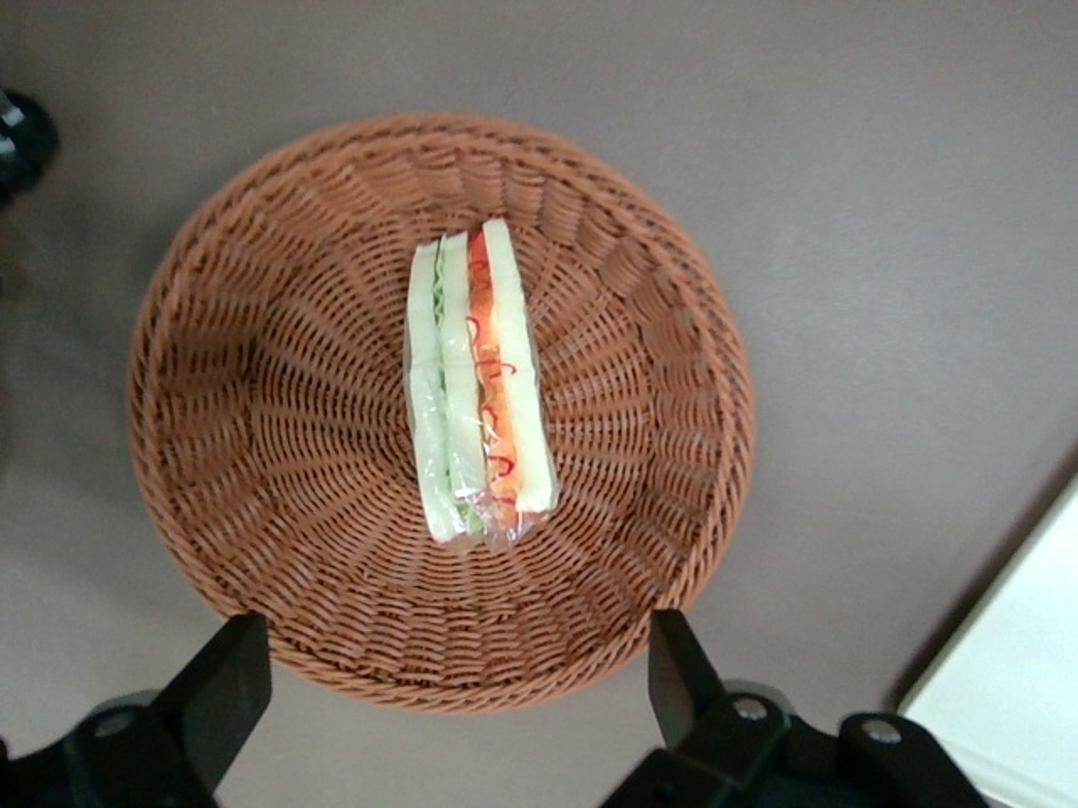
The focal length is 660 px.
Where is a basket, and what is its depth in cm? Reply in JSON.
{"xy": [219, 388], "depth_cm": 33.0}
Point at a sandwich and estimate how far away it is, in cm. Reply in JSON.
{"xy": [477, 388], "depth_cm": 25.3}
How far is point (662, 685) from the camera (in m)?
0.138
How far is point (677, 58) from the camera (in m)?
0.310
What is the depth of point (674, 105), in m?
0.315
